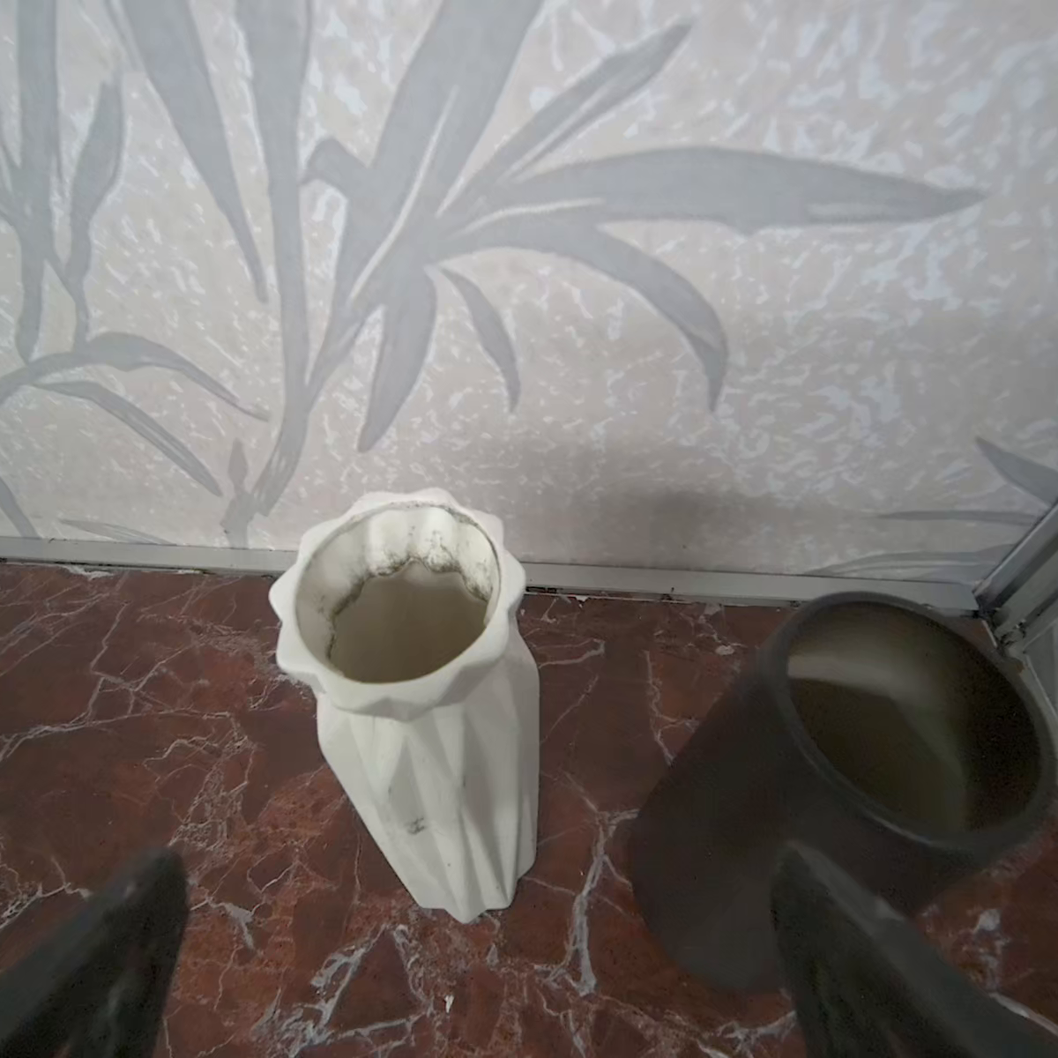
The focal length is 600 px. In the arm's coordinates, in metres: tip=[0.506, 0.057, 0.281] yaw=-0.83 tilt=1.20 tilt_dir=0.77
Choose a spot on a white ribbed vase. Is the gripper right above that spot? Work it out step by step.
White ribbed vase: pixel (432, 743)
Going straight down, the gripper lands at: (516, 1032)
Gap right in the picture ≈ -0.015 m
Gap up in the picture ≈ 0.046 m
Picture right, in the arm's axes = (cos(yaw), sin(yaw)) = (cos(-0.83), sin(-0.83)) = (0.675, -0.738)
Picture up, in the arm's axes = (-sin(yaw), cos(yaw)) = (0.738, 0.675)
Move = gap right × picture right + gap up × picture up = -0.015 × (0.675, -0.738) + 0.046 × (0.738, 0.675) = (0.024, 0.042) m
Target = tip + move = (0.506, 0.057) + (0.024, 0.042) = (0.530, 0.099) m
Length of the move = √(0.024² + 0.042²) = 0.048 m
Lined up (within 0.02 m)? 0.048 ≥ 0.02, so no
